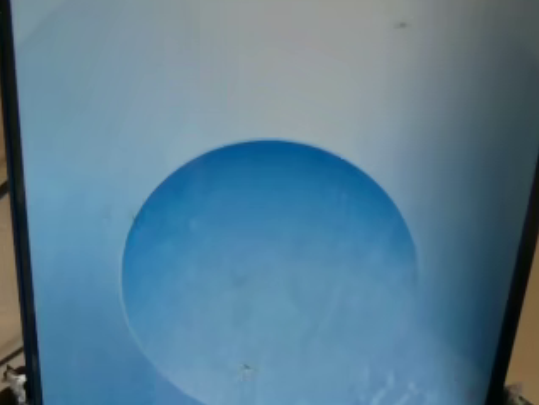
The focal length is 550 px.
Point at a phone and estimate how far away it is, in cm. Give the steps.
Position in the image: (285, 82)
Endpoints: (14, 225), (538, 225)
Span in pixels = 538 - 14 = 524 px
Actual span: about 7.1 cm
Depth = focal length * actual span / span in pixels = 550 * 7.1 / 524 = 7.5 cm
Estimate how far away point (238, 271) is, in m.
0.077
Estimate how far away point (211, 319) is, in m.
0.079
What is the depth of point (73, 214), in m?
0.074
